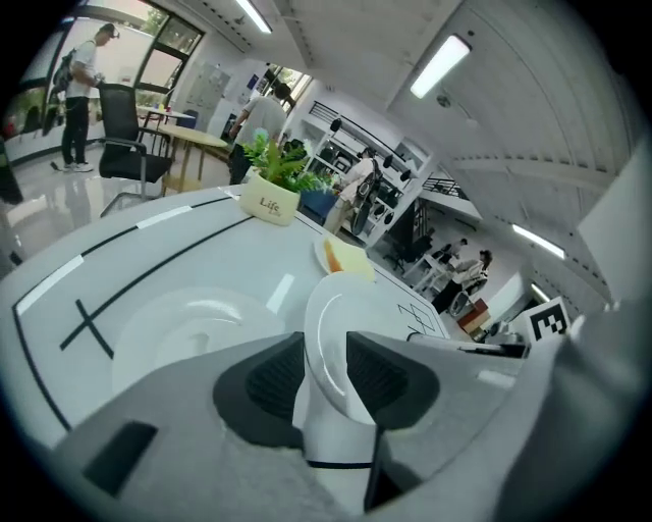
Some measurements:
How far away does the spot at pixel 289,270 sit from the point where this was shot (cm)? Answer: 24
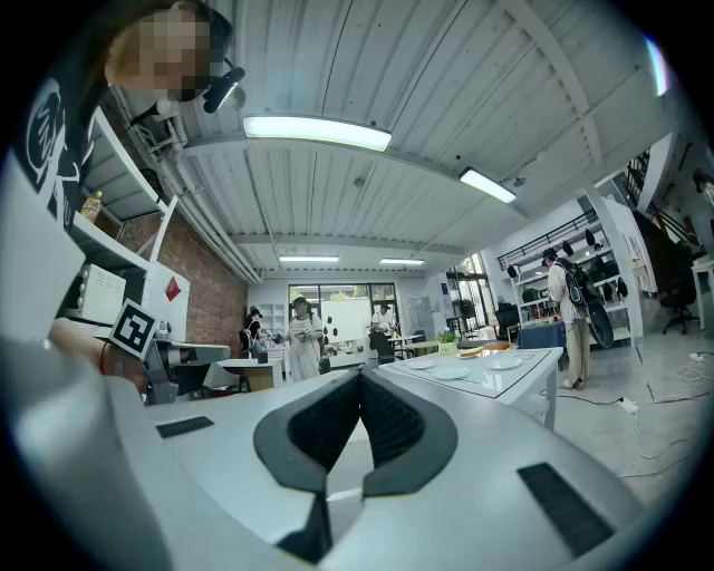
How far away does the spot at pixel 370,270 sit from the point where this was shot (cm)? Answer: 529
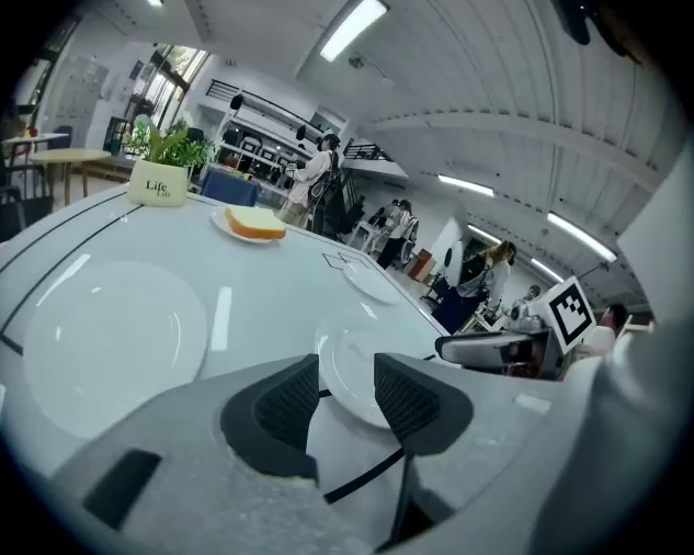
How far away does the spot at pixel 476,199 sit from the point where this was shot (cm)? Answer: 345
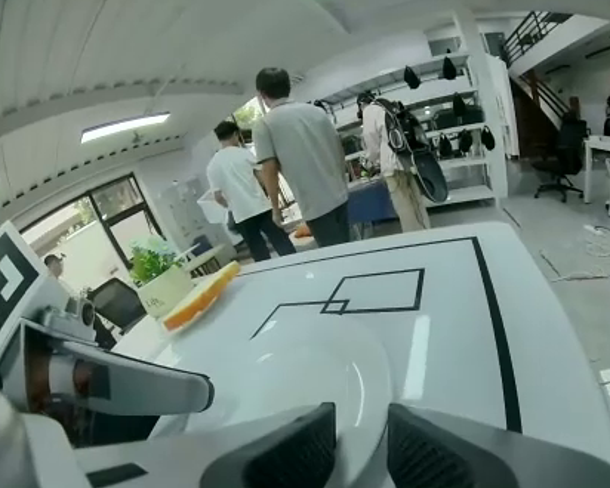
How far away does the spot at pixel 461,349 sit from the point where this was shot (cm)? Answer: 10
